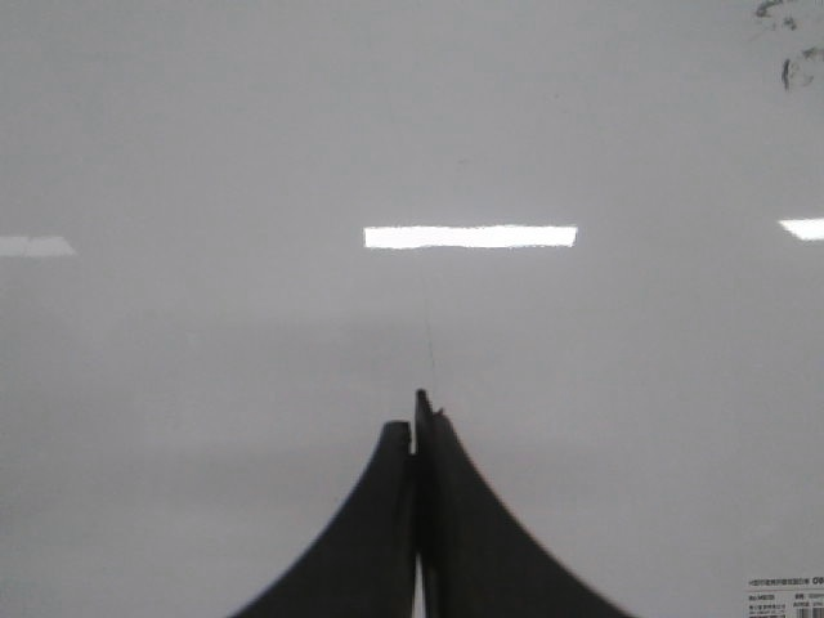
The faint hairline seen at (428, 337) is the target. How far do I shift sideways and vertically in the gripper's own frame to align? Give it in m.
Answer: Right: 0.01 m, down: 0.05 m.
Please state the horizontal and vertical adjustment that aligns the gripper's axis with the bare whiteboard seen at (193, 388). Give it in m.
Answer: Left: 0.11 m, down: 0.08 m.
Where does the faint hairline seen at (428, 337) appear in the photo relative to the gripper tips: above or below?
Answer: Above.
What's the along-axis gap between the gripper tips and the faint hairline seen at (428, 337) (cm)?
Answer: ~17 cm.
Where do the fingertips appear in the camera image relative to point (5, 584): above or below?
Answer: Above.
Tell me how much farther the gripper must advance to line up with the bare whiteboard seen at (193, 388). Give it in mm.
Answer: ~174 mm.
